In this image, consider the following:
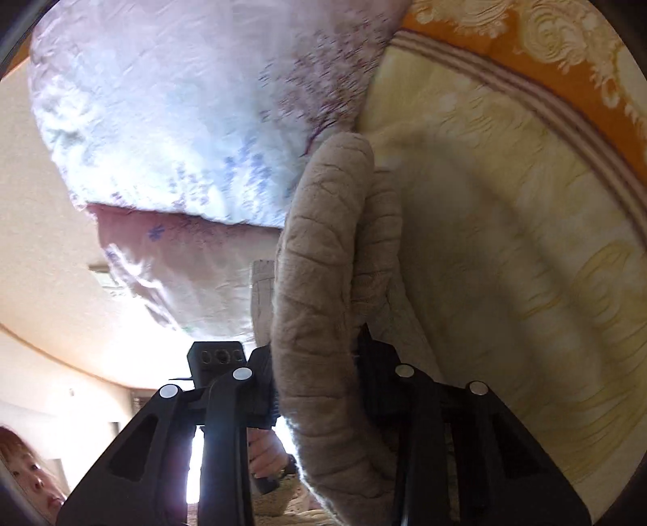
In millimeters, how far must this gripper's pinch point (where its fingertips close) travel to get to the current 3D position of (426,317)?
59

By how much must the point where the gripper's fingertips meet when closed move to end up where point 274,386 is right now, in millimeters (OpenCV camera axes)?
(-19, 8, -48)

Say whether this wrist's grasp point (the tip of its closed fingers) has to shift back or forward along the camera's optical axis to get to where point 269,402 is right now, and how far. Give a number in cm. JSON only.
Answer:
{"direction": "back", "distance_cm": 5.6}

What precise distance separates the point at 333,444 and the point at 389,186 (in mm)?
106

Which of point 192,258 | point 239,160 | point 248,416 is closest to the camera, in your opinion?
point 248,416

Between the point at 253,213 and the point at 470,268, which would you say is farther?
the point at 253,213

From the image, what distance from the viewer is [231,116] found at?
0.14m

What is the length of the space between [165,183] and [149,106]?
88mm

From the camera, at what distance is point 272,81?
0.12 metres

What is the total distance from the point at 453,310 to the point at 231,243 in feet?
0.91

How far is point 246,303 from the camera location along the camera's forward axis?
1.196 ft

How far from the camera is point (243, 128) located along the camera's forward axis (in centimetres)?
15.2

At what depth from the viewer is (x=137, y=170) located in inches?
6.70

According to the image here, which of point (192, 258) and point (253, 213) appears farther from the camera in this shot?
point (192, 258)

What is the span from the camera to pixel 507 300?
0.08 metres

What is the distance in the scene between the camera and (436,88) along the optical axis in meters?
0.10

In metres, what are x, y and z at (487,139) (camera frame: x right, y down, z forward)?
(0.070, -0.053, 0.080)

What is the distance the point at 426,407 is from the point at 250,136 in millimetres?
188

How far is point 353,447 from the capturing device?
70mm

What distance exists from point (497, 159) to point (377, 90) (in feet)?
0.37

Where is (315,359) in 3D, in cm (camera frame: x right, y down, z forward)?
(-0.3, 3.3, 8.0)

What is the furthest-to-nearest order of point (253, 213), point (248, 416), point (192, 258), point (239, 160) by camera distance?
point (192, 258), point (253, 213), point (239, 160), point (248, 416)

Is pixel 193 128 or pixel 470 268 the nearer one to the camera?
pixel 470 268

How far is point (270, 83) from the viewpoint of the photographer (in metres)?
0.12

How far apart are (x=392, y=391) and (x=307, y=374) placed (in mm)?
30

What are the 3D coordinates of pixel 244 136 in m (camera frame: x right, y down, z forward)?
(-0.058, -0.092, 0.159)

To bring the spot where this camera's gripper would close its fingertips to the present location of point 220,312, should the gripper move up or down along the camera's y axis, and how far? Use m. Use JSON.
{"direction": "down", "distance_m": 0.043}
